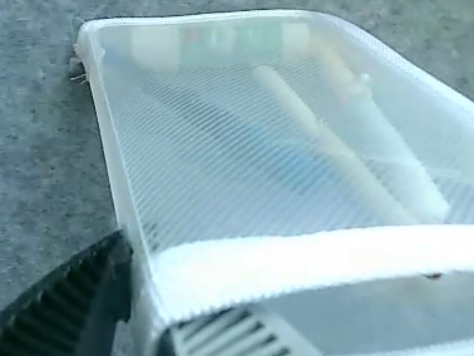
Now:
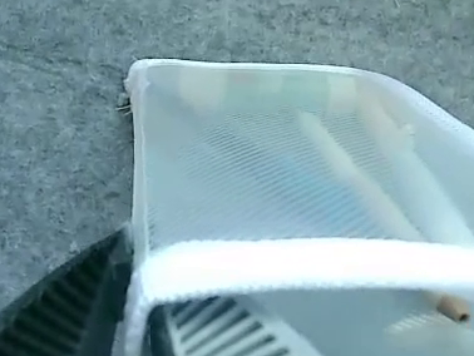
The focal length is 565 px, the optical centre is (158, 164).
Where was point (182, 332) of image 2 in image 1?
on the gripper
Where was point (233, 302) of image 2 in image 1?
moved
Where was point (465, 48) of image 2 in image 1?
out of view
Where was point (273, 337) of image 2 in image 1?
on the gripper
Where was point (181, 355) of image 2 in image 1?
on the gripper
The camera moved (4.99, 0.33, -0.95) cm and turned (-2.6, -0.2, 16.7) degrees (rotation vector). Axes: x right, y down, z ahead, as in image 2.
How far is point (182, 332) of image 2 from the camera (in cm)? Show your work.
In image 1: it moves with the camera, so can't triangulate
Depth by eye ≈ 9.8 cm
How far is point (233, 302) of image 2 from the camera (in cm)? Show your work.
In image 1: it moved, so can't triangulate
Depth by eye ≈ 10.4 cm
